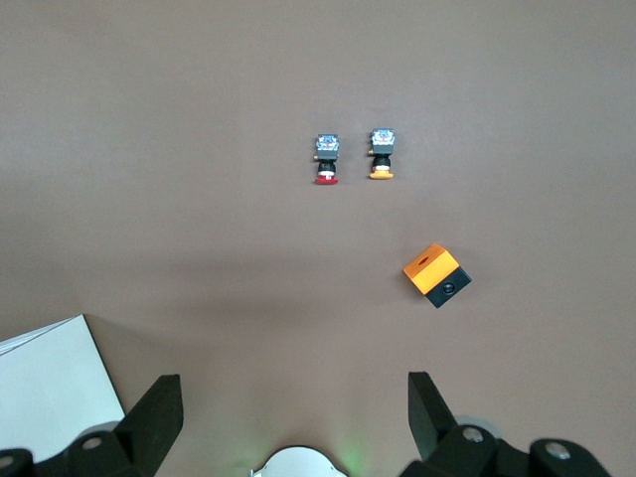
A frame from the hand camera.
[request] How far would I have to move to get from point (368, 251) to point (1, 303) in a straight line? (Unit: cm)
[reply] 68.1 cm.
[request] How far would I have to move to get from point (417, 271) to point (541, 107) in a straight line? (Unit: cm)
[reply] 34.0 cm.
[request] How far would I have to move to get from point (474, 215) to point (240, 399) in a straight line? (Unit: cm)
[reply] 54.2 cm.
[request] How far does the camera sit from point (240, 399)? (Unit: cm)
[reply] 72.2 cm.
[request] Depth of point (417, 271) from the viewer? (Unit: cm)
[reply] 61.1 cm.
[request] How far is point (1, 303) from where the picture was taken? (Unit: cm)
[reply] 70.5 cm.
